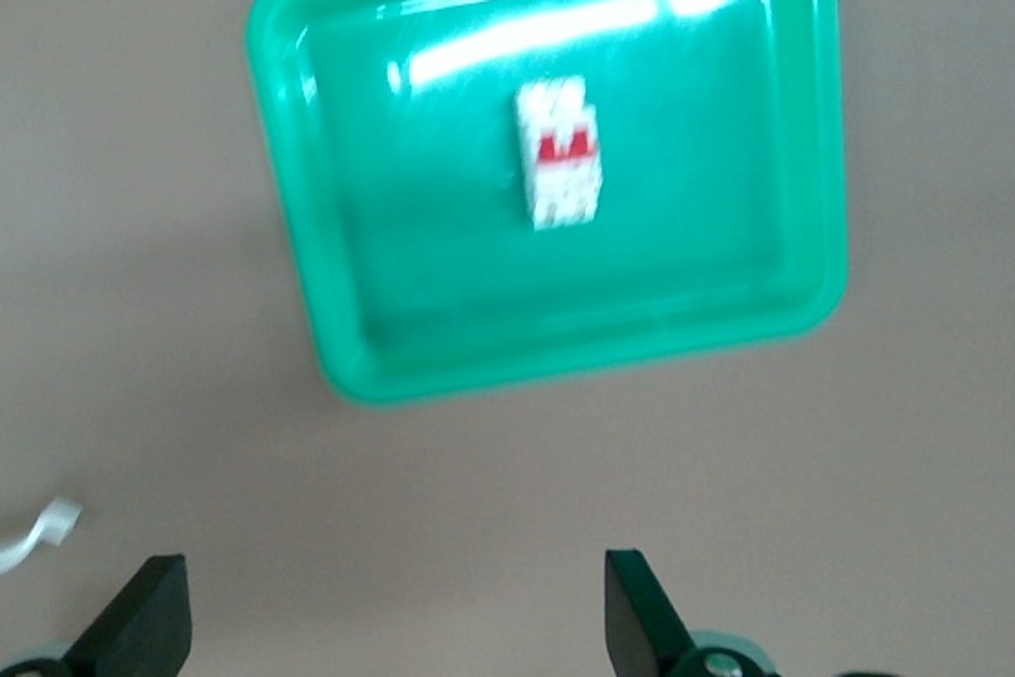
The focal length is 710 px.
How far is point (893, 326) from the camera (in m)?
0.47
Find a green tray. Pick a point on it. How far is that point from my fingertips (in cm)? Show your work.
Where the fingertips would meet: pixel (396, 564), depth ≈ 16.4 cm
Green tray: pixel (688, 2), depth ≈ 42.2 cm
Ahead = object depth - fingertip depth = 42.2 - 16.4 = 25.8 cm
Right of the fingertips ≈ 15.8 cm
Down from the fingertips ≈ -24.2 cm
Total distance = √(ahead² + right² + down²) = √(25.8² + 15.8² + (-24.2)²) = 38.7 cm
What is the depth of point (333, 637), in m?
0.54
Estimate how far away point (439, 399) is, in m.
0.49
